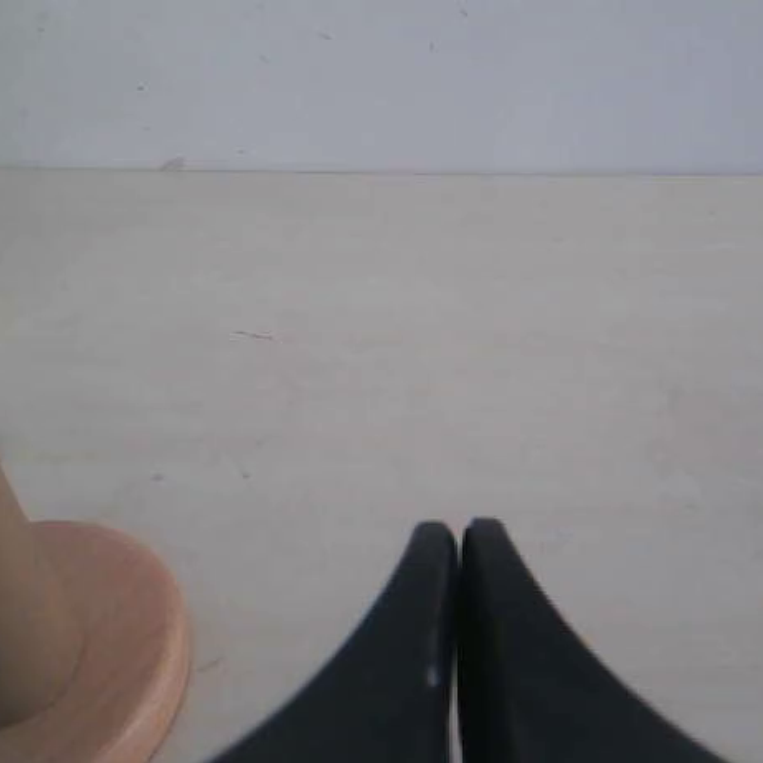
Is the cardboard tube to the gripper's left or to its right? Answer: left
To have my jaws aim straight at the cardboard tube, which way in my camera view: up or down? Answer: down
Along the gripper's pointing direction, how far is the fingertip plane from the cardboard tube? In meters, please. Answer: approximately 0.103m
